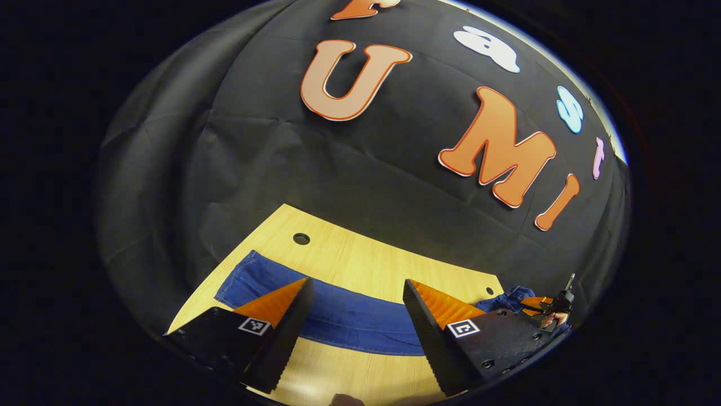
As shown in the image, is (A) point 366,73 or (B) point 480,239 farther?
(B) point 480,239

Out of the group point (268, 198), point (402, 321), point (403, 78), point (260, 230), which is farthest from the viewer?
point (268, 198)

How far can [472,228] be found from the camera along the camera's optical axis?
57.2 centimetres

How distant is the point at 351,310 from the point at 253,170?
2.068 ft

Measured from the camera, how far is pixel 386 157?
489 millimetres

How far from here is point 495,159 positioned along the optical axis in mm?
389

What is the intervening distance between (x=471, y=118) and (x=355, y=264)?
61.4 cm

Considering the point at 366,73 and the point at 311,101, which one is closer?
the point at 366,73

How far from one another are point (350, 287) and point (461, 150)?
541mm

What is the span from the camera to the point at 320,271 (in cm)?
49.7

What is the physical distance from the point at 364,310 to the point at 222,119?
827mm

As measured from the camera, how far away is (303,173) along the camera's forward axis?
593 mm

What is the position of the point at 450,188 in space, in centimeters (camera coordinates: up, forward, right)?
(6.9, 50.0, 27.2)

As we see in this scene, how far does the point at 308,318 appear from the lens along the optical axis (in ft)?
1.121

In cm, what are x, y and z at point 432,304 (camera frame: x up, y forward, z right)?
(-7.5, 10.0, 4.9)

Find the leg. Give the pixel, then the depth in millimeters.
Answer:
(349, 318), 381 millimeters

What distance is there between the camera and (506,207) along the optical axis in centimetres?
46.2

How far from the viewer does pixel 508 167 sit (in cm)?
38.2
